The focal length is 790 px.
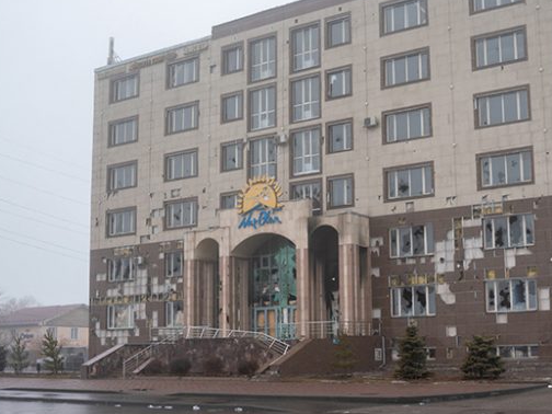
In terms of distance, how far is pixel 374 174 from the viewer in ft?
135

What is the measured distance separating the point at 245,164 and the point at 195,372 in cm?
1469

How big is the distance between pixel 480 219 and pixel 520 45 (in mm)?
8620

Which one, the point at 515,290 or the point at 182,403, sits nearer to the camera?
the point at 182,403

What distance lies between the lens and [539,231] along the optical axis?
114ft

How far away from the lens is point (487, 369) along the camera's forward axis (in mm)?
28789

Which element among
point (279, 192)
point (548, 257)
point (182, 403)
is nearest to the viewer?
point (182, 403)

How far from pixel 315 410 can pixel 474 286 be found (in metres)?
16.8

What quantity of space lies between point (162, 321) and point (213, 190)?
27.9ft

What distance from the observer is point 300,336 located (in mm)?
38723

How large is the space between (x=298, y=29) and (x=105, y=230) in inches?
750

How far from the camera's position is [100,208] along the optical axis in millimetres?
55009

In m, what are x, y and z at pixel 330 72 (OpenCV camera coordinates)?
(3.04, -7.43, 44.16)

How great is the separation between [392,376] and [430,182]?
36.7ft

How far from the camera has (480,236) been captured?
36.6 m

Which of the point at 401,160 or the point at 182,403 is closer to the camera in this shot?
the point at 182,403

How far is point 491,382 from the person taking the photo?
27469mm

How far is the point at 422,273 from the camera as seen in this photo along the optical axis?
38.2 m

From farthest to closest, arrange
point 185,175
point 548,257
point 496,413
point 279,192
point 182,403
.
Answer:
point 185,175, point 279,192, point 548,257, point 182,403, point 496,413

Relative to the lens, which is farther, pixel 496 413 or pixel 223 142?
pixel 223 142

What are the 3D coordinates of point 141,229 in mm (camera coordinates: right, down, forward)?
(-8485, 1469, 51993)

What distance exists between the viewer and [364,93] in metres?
42.5

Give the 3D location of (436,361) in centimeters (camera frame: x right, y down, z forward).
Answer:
(764, 740, 3687)
